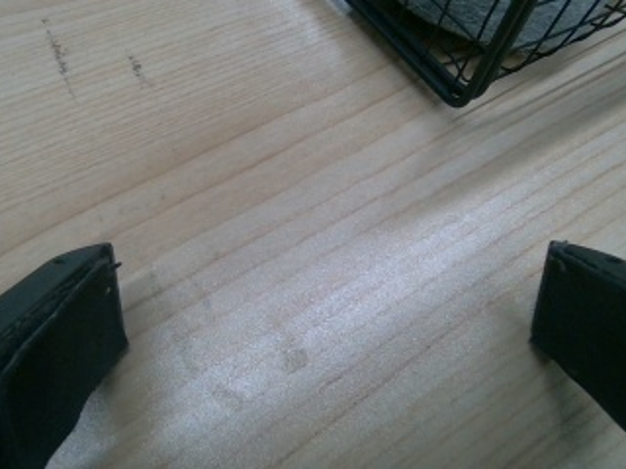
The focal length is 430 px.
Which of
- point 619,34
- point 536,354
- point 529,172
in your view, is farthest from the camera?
point 619,34

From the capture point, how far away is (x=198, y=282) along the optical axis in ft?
0.335

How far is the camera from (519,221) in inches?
4.52

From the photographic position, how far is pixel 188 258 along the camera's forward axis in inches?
4.12

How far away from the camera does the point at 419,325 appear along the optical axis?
0.101 metres

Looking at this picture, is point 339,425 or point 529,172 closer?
point 339,425

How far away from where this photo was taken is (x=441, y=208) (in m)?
0.116

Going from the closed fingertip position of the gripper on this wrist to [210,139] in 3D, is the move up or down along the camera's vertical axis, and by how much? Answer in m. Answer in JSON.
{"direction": "up", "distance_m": 0.035}

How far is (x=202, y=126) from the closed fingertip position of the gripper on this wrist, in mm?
53

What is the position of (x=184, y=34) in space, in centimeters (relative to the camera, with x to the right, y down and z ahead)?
(-4.4, -6.8, 14.1)

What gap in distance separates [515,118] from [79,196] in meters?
0.128

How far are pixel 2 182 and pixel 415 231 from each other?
11.3cm

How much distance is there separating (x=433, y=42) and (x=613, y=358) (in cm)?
11.0

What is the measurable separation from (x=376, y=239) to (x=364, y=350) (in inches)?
1.13

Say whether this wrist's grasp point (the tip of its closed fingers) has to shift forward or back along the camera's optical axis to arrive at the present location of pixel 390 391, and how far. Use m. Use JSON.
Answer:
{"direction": "back", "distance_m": 0.020}

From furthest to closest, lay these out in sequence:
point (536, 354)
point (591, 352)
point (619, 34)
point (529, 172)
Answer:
point (619, 34)
point (529, 172)
point (536, 354)
point (591, 352)

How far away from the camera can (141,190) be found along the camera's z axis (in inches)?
4.43

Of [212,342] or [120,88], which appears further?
[120,88]

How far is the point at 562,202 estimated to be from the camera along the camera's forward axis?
0.389 ft

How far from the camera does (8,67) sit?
0.130 m

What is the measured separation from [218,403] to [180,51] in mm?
110

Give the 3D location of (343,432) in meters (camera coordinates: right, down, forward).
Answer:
(0.006, 0.042, 0.089)

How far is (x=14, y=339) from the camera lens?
0.054 meters

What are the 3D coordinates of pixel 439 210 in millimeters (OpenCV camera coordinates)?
(33, -6, 115)

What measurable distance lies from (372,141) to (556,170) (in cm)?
5.1

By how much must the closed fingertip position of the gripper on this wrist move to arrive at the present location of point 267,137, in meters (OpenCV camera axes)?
(-0.015, -0.036, 0.009)
